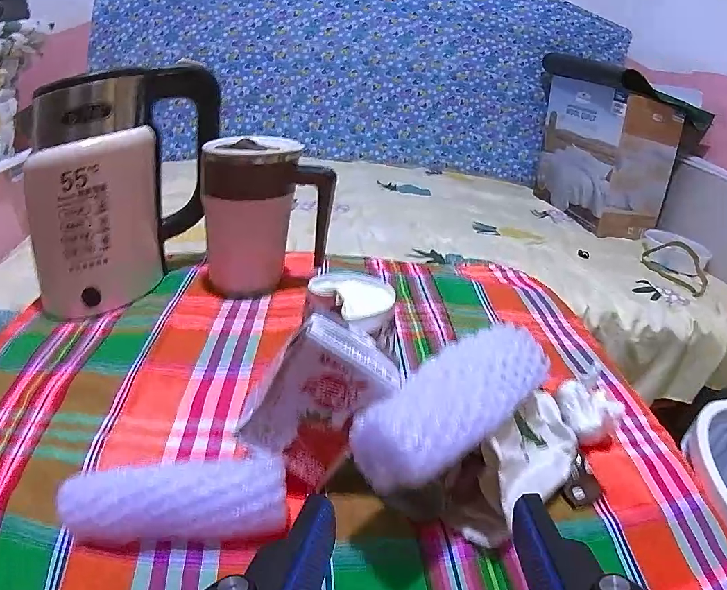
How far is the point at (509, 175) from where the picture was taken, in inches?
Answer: Roughly 59.5 inches from the viewpoint.
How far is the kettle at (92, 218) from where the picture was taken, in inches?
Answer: Roughly 12.1 inches from the viewpoint.
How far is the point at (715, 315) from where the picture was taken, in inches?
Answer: Roughly 28.3 inches from the viewpoint.
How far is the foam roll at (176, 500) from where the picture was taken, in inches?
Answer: Roughly 5.9 inches from the viewpoint.
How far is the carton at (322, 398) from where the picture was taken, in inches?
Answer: Roughly 7.0 inches from the viewpoint.
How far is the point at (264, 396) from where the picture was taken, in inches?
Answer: Roughly 7.1 inches from the viewpoint.
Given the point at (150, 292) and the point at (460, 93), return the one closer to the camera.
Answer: the point at (150, 292)
